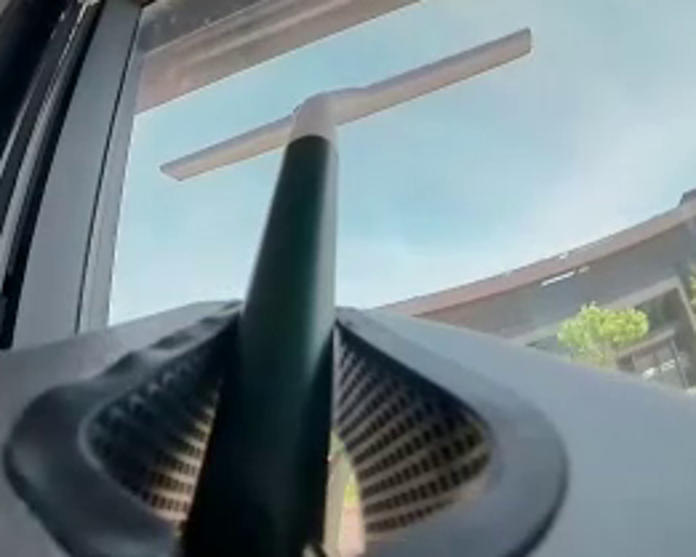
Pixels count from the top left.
camera proximity the squeegee handle vs the point at [412, 403]: the point at [412, 403]
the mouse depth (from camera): not in view
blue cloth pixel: not in this picture
